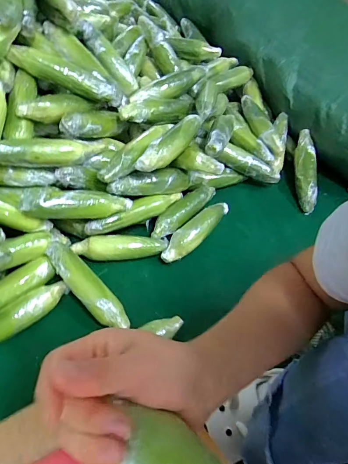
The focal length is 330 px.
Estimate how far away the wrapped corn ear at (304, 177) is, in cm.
94.4
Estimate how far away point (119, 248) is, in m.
0.72
